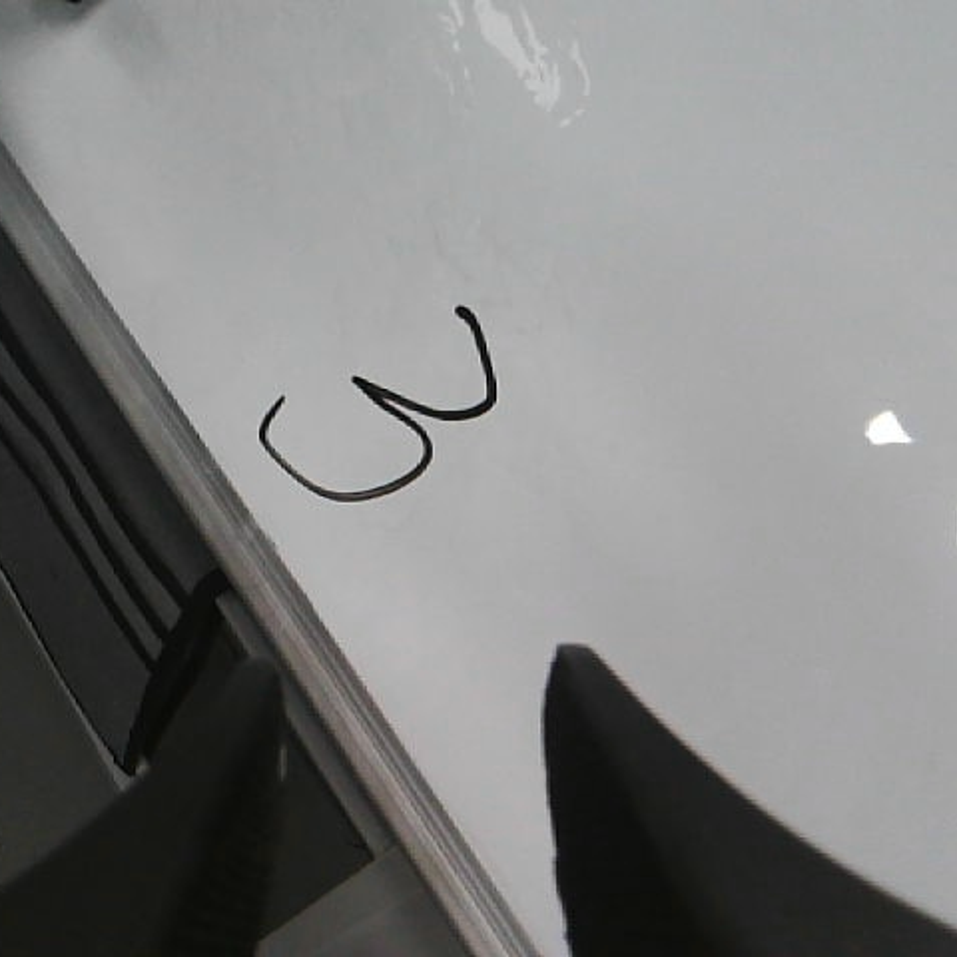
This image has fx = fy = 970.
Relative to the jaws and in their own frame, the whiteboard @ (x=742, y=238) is 0.088 m right, 0.033 m up and 0.170 m forward.
